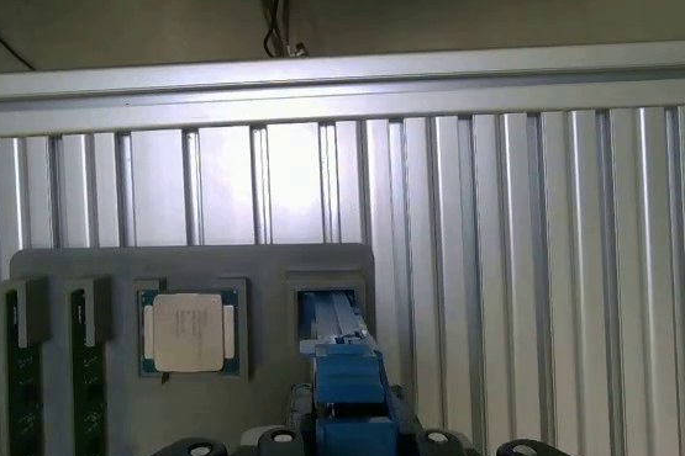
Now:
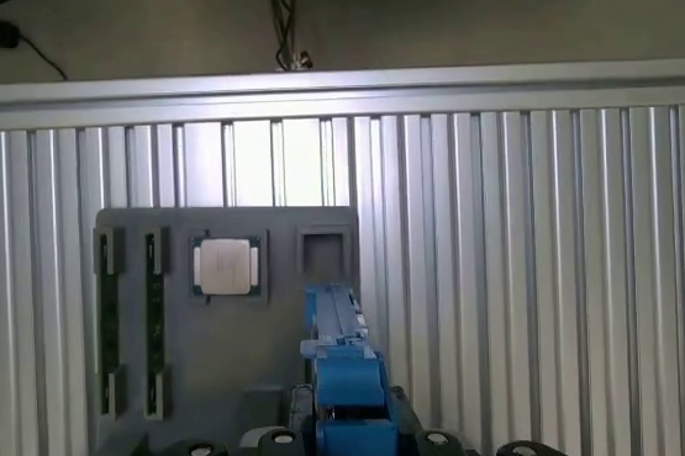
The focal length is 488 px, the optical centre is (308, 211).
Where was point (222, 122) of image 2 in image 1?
[184, 129]
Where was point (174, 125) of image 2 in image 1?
[118, 133]
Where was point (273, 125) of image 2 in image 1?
[254, 132]
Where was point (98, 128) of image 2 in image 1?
[12, 139]
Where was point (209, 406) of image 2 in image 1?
out of view
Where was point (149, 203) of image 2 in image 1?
[85, 242]
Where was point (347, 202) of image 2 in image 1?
[357, 237]
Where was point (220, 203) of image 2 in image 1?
[182, 240]
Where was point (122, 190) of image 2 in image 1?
[48, 223]
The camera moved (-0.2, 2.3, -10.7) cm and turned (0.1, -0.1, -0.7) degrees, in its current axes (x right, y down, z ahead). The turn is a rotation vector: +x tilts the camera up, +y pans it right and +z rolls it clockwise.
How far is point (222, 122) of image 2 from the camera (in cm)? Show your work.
Match in image 1: (184, 129)
Lens distortion: small
Corrected for the turn = (184, 129) rotated by (-0.1, 0.1, 0.7) degrees = (186, 128)
Parallax in x = 186 - 222 = -36 px
Pixels from centre = 186 - 308 = -122 px
Depth = (focal length * move right - pixels from centre * move ahead) / parallax = (488 * (-0.2) - (-122) * (-10.7)) / (-36) = (-97.6 - 1305.4) / (-36) = -1403 / (-36) = 39.0 cm
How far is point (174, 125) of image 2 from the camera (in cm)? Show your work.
Match in image 1: (118, 133)
Lens distortion: small
Corrected for the turn = (118, 133) rotated by (-0.1, 0.1, 0.7) degrees = (120, 132)
Parallax in x = 120 - 174 = -54 px
Pixels from centre = 120 - 308 = -188 px
Depth = (focal length * move right - pixels from centre * move ahead) / parallax = (488 * (-0.2) - (-188) * (-10.7)) / (-54) = (-97.6 - 2011.6) / (-54) = -2109.2 / (-54) = 39.1 cm
